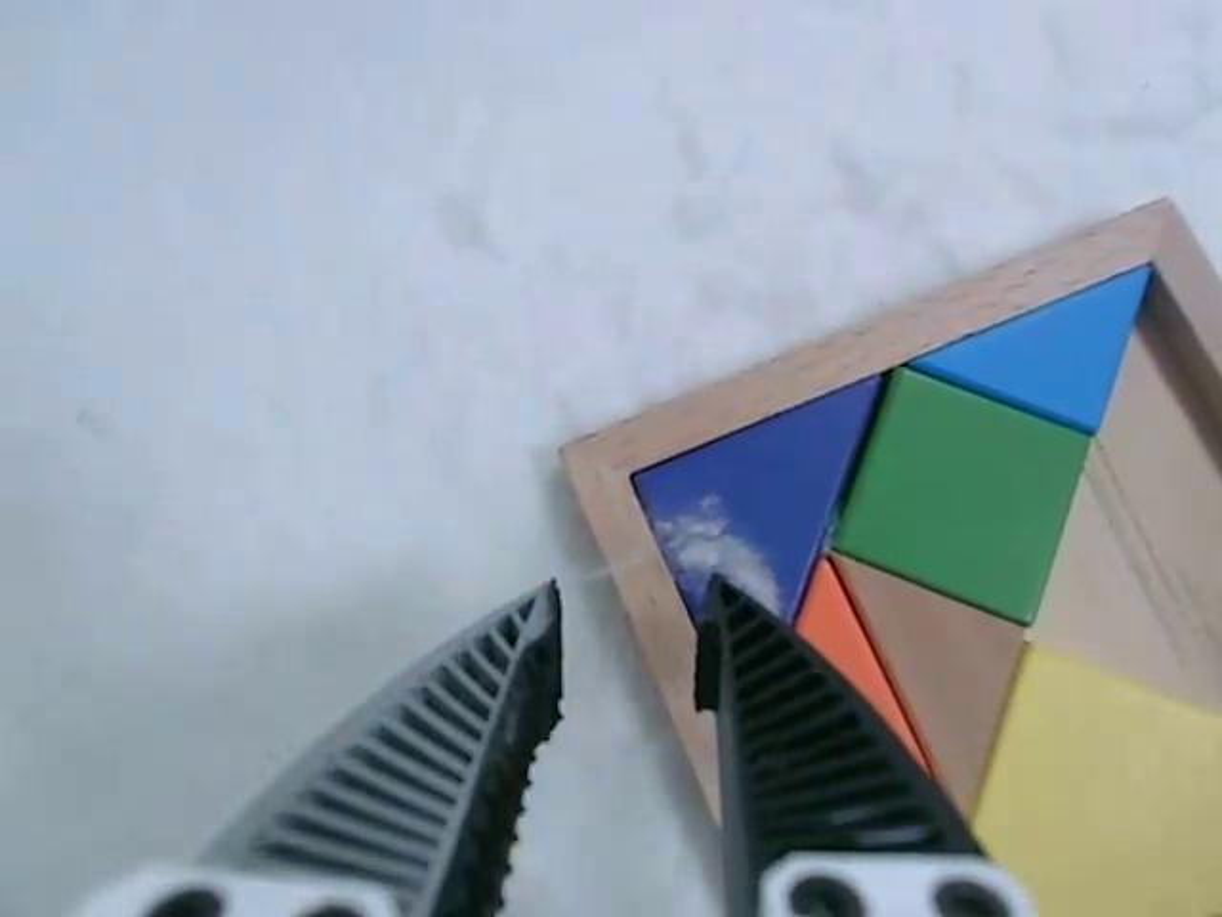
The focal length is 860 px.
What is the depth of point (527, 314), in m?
0.166
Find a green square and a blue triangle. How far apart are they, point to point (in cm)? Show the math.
Green square: at (961, 497), depth ≈ 14.7 cm
Blue triangle: at (1051, 363), depth ≈ 15.2 cm
Offset in the image plane ≈ 2.9 cm
Depth offset = 15.2 − 14.7 = 0.5 cm
Distance = √(offset in the image plane² + depth offset²) = √(2.9² + 0.5²) = 2.9 cm
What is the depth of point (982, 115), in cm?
17.2
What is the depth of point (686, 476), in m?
0.151
